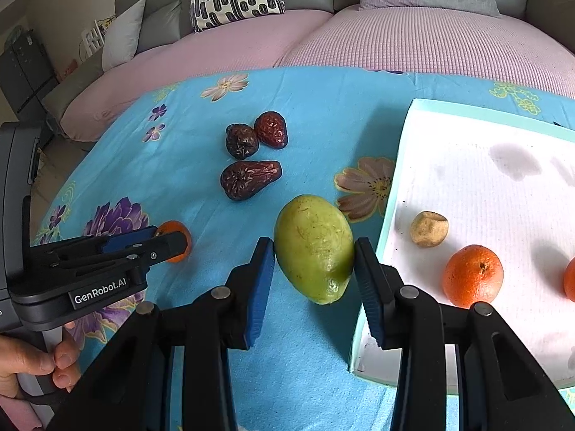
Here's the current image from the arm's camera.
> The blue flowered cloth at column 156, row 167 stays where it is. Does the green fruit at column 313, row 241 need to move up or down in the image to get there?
up
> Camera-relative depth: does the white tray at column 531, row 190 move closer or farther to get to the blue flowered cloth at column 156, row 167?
farther
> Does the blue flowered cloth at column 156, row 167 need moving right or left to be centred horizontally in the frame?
right
